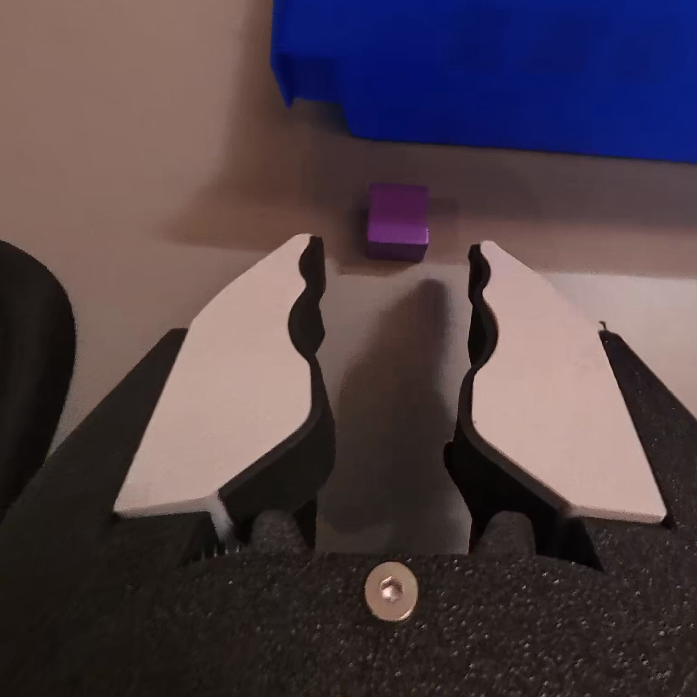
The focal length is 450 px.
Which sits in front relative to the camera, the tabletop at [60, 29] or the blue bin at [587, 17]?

blue bin

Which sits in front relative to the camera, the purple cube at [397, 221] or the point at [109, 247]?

purple cube at [397, 221]

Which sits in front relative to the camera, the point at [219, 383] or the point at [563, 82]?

point at [219, 383]

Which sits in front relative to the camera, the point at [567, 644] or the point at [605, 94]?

point at [567, 644]

